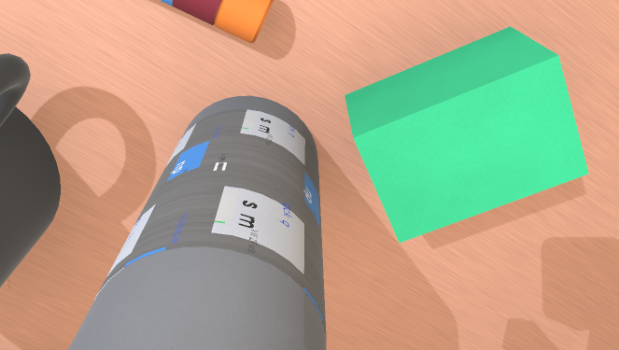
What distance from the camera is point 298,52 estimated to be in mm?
199

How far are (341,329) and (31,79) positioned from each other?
0.164 m

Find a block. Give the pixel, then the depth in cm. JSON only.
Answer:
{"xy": [467, 132], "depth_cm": 16.8}

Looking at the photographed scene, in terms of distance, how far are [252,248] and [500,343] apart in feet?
0.598

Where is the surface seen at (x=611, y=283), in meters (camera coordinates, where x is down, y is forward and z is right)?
(0.047, 0.245, 0.132)

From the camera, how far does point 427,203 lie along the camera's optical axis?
0.588 feet

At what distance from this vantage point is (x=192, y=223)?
12.5cm

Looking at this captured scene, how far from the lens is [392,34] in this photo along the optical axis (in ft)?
0.644

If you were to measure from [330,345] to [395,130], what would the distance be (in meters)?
0.130

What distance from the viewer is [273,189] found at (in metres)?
0.147

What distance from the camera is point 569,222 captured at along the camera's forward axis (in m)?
0.231

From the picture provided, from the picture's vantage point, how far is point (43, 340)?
25.7 cm

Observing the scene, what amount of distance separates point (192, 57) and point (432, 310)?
150 mm

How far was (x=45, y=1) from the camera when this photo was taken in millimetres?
191

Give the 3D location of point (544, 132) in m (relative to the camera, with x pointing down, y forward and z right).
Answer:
(-0.013, 0.168, 0.071)

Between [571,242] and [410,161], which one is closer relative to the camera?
[410,161]

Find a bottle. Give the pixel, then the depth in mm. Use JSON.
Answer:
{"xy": [218, 262], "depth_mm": 112}
